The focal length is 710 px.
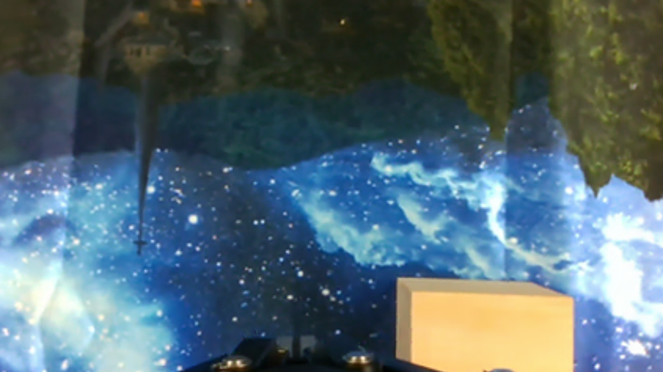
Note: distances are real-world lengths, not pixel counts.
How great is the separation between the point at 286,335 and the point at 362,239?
0.054m

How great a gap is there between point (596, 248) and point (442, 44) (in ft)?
0.365

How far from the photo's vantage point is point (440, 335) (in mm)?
260

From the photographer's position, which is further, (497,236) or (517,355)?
(497,236)

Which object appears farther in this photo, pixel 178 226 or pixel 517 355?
pixel 178 226

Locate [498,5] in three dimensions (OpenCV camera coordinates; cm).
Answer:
(7.4, -8.0, 31.8)

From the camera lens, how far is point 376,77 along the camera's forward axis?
318 millimetres

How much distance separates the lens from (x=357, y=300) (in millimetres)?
315

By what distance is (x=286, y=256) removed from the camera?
1.035 ft

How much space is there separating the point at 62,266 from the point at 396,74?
0.173 metres

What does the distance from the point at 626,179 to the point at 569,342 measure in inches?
3.57

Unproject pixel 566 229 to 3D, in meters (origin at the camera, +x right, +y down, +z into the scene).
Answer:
(0.102, 0.019, 0.314)

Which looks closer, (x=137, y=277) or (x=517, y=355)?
(x=517, y=355)

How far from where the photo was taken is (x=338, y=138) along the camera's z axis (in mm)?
317

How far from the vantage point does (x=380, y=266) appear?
0.315 m

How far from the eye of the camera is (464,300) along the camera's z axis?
0.262 metres

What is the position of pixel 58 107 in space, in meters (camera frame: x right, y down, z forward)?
(-0.124, -0.036, 0.317)

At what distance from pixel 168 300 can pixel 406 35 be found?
0.159 meters

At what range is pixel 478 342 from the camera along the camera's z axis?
0.853 ft

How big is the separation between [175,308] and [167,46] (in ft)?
0.388

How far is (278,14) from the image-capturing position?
31.9 centimetres
